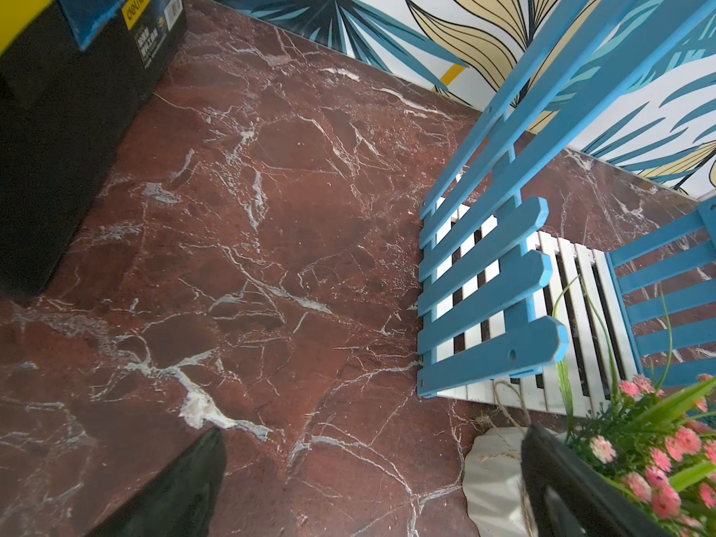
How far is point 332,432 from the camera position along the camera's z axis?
248 mm

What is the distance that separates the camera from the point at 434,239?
0.329 meters

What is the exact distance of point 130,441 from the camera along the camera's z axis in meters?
0.213

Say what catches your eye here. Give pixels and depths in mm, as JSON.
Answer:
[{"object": "white pot", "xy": [493, 474], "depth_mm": 228}]

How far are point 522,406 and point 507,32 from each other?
18.73 inches

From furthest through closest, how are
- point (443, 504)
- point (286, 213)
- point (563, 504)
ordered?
point (286, 213), point (443, 504), point (563, 504)

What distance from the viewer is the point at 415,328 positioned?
30.5 cm

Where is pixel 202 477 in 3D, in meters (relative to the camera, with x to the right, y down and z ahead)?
(-0.042, 0.053, 0.083)

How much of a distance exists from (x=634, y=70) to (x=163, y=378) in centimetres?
32.9

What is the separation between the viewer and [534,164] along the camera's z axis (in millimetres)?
178

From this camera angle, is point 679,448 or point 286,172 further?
point 286,172

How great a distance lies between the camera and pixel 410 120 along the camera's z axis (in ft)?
1.408

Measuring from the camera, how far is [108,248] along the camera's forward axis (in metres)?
0.256

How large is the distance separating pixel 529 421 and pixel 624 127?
0.563 meters

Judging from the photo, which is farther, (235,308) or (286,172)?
(286,172)

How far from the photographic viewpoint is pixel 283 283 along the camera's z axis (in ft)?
0.934

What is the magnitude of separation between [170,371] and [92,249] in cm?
11.4

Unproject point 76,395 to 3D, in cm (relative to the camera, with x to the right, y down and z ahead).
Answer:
(-19.1, 8.1, 21.5)
